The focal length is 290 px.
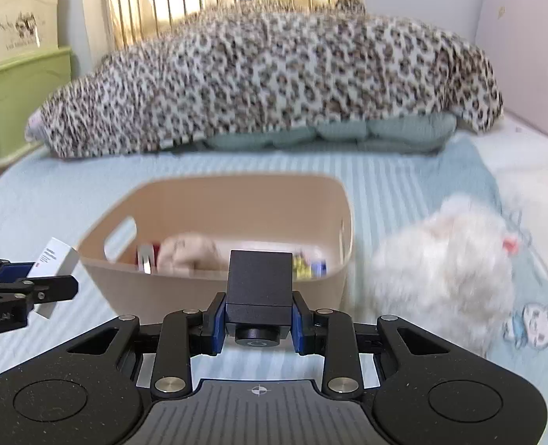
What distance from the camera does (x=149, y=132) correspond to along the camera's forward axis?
2.451ft

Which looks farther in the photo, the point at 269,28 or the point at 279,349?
the point at 269,28

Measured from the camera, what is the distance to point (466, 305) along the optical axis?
0.210 metres

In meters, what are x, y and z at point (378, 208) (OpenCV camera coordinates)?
(0.187, -0.025, 0.505)

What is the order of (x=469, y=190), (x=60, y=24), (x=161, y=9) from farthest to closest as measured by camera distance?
(x=161, y=9)
(x=60, y=24)
(x=469, y=190)

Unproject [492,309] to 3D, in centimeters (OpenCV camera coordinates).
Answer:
(18.9, 7.2, 19.3)

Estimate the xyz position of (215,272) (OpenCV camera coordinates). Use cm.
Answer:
(-7.3, 6.2, 36.2)

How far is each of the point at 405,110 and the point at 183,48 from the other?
588mm

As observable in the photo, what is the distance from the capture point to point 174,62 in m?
0.664

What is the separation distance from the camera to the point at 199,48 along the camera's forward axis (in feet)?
2.129

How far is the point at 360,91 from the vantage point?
24.26 inches

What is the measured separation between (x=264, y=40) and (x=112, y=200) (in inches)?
20.81

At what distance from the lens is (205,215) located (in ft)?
1.432

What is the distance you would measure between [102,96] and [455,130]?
1.054 metres

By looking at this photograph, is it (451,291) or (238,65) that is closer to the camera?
(451,291)

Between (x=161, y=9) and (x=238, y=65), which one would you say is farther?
(x=161, y=9)

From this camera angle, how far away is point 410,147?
0.706 meters

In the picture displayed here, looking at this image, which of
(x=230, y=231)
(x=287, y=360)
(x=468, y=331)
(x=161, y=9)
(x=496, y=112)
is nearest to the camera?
(x=468, y=331)

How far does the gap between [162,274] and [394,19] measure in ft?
2.506

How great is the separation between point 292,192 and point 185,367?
0.349 m

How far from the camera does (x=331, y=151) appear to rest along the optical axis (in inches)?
28.52

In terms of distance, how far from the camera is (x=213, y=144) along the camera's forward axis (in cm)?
77.0

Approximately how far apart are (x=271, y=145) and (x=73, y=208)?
53.3cm
